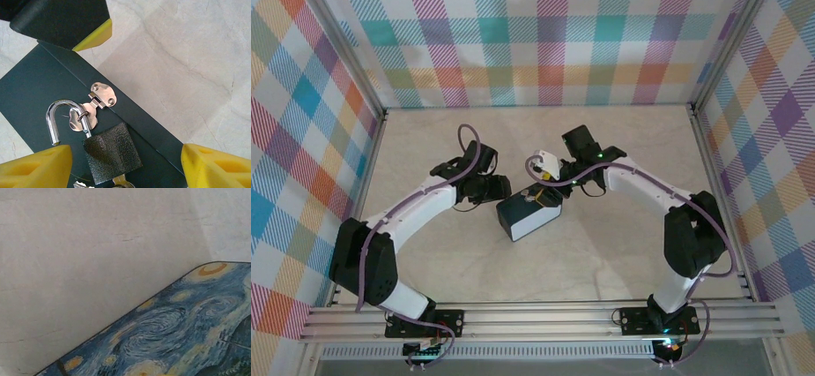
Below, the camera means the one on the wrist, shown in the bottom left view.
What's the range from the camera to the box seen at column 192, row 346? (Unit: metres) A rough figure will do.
0.14 metres

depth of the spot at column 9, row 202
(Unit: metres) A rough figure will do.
0.18 metres

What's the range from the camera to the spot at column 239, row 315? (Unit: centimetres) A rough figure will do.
15 centimetres

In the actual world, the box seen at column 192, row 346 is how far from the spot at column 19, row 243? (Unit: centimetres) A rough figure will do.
12 centimetres

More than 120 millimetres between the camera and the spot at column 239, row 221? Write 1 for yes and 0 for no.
1

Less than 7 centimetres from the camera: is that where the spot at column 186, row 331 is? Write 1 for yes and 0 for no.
0

